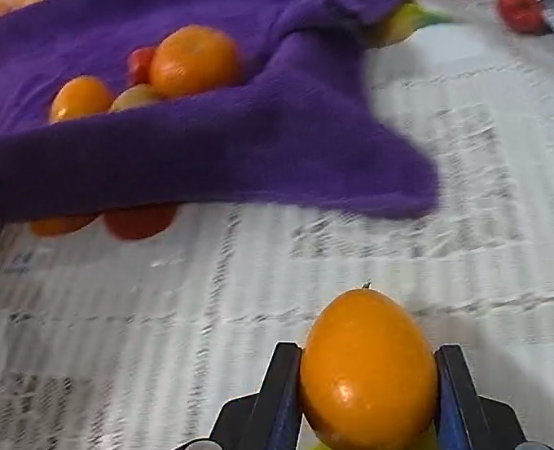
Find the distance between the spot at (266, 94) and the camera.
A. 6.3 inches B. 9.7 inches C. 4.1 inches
A.
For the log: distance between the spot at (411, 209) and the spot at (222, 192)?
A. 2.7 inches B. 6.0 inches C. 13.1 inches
A.
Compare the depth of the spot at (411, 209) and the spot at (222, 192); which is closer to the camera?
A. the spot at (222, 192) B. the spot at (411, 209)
B.
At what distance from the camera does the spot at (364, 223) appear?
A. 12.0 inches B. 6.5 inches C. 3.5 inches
B.
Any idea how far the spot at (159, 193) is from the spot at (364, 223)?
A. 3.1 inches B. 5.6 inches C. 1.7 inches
A.
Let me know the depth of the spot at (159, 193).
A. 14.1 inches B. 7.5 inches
B.
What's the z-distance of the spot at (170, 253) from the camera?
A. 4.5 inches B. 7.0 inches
B.
